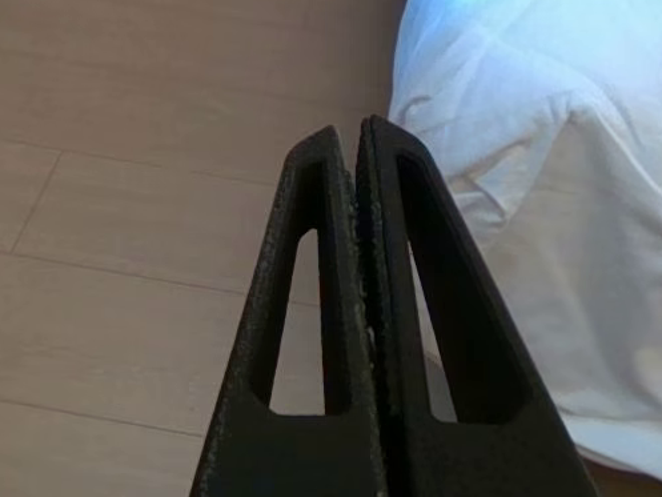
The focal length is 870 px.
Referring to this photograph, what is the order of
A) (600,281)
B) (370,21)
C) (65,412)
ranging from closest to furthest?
1. (600,281)
2. (65,412)
3. (370,21)

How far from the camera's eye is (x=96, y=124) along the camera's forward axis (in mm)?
1194

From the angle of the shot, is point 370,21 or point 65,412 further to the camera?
point 370,21

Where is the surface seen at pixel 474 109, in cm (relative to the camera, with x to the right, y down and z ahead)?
(8.1, -7.8, 49.2)

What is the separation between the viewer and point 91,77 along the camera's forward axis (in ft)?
4.14

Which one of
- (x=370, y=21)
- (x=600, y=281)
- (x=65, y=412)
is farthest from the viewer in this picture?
(x=370, y=21)

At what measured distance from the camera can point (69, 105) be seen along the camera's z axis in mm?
1213

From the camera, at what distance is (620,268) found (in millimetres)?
512

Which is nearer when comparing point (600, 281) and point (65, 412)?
point (600, 281)

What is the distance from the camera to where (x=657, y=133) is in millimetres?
476

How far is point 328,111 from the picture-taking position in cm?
128.4

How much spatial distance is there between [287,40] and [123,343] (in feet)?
2.08

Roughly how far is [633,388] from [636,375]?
1.1 cm

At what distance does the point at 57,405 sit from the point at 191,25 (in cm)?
71.9

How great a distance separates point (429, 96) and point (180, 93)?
31.89 inches

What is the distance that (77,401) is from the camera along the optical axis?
0.90 metres

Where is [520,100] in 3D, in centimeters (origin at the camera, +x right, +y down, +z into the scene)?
(10.4, -8.1, 48.0)

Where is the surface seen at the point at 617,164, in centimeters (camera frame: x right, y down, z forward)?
(15.5, -4.6, 47.9)

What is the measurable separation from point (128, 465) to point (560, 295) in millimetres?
506

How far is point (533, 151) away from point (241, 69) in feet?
2.95

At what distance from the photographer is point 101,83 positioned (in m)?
1.26

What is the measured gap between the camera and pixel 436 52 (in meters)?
0.53
